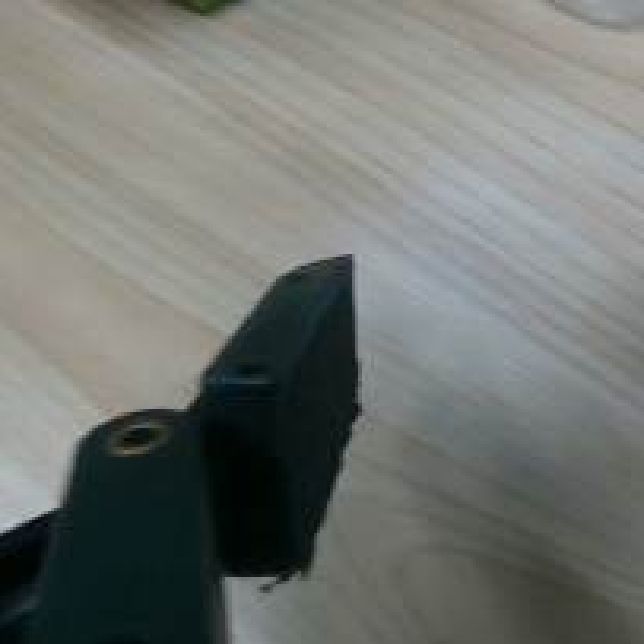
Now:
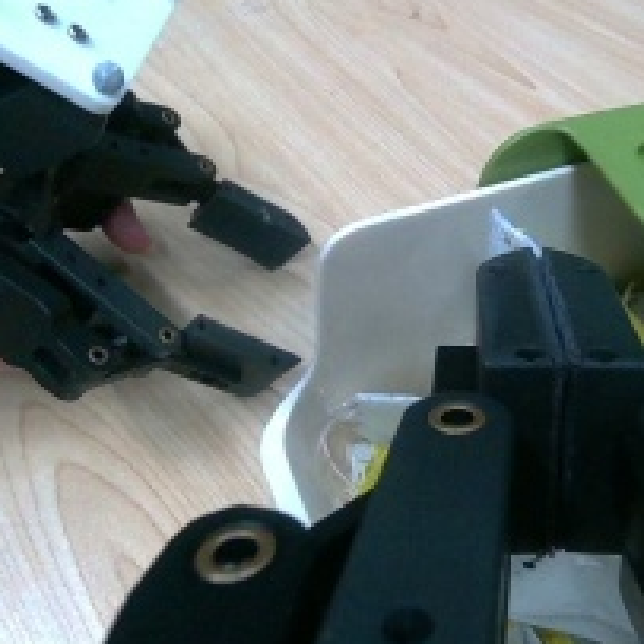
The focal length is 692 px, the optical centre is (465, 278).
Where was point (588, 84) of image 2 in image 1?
out of view
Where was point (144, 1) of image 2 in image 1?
out of view
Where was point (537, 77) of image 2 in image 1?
out of view
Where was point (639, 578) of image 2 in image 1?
on the gripper
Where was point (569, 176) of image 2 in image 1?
out of view
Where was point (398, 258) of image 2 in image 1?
out of view
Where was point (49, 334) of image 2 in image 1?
moved
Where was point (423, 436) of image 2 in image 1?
on the gripper
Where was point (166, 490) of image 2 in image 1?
out of view
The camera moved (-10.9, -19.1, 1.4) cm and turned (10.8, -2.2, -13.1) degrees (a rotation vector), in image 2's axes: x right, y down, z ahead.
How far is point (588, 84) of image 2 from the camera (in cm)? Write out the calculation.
Match in image 1: out of view, so can't triangulate
Estimated depth ≈ 38.7 cm
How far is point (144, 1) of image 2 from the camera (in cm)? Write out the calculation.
Match in image 1: out of view, so can't triangulate
Estimated depth ≈ 18.0 cm
